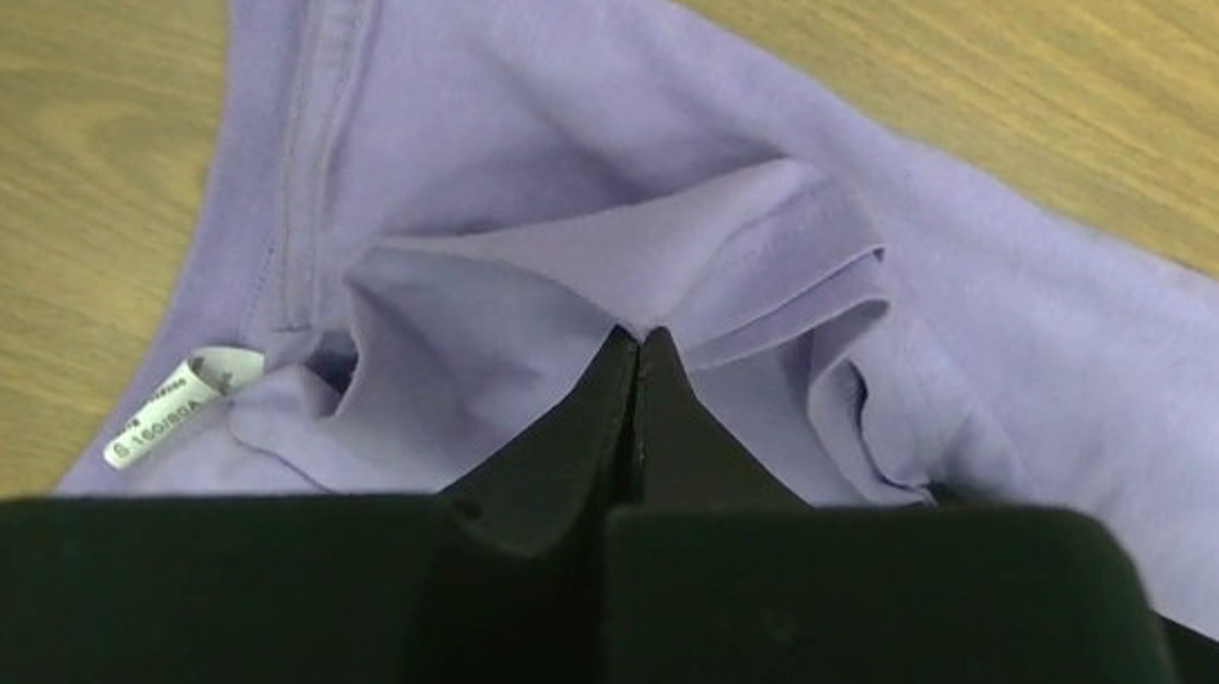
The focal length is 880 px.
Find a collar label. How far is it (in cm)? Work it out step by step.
Position in the image: (180, 407)
Endpoints: (103, 450), (250, 348)
Size in the image = √((250 − 103)² + (450 − 348)²) = 179 px
Real size ≈ 3.8 cm
Depth = focal length × real size ÷ size in the image = 880 × 3.8 ÷ 179 = 18.7 cm
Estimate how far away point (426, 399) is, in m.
0.188
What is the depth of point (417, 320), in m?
0.186
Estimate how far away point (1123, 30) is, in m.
0.221
